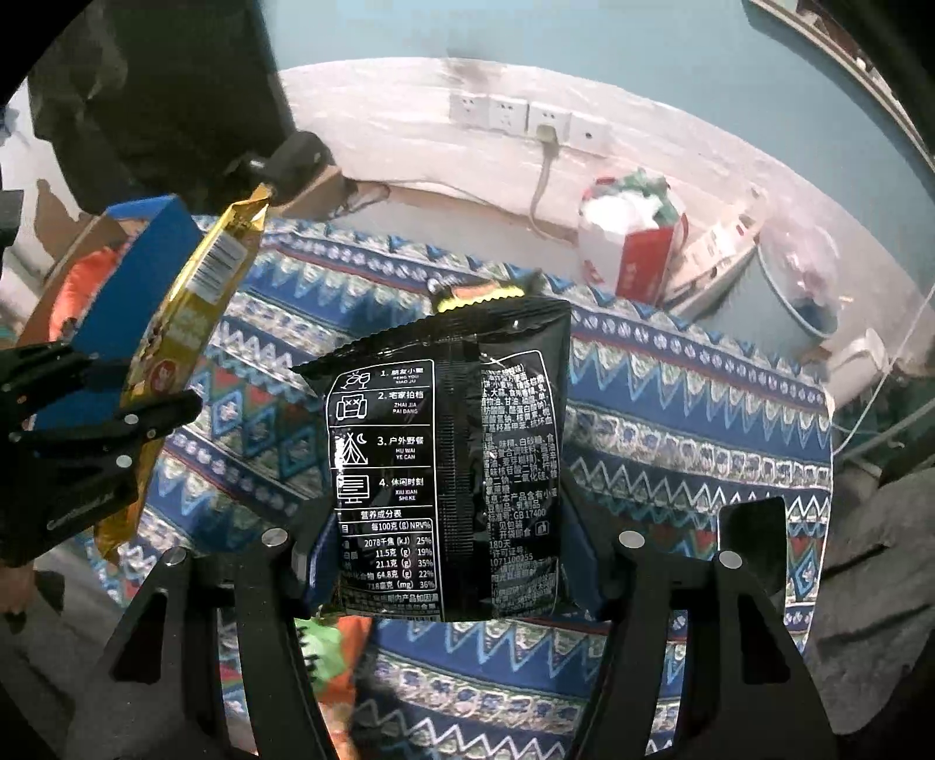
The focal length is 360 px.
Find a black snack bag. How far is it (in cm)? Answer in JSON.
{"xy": [445, 468], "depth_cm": 9.3}
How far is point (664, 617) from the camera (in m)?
0.05
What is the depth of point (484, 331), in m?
0.11
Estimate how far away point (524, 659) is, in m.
0.18
